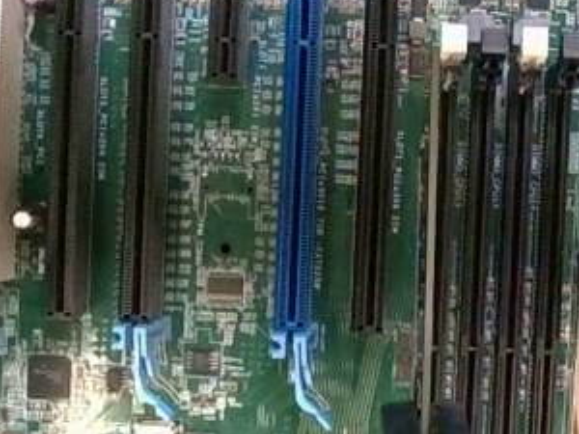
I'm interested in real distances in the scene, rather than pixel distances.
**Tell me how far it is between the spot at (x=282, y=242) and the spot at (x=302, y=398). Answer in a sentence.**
The distance is about 40 millimetres.

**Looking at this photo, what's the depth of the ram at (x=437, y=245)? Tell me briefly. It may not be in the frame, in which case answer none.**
Approximately 201 millimetres.

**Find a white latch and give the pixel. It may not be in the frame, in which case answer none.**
(x=452, y=39)

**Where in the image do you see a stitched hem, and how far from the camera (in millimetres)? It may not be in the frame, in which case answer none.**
none

